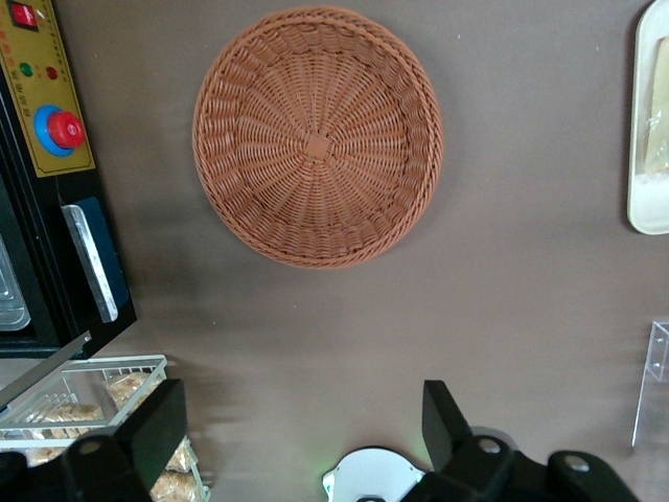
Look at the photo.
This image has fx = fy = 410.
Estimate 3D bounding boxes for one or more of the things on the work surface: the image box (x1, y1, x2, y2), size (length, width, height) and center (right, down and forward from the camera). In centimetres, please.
1. round wicker basket: [193, 7, 443, 268]; [28.1, 27.9, 5.8]; [-2.2, -12.5, 49.1] cm

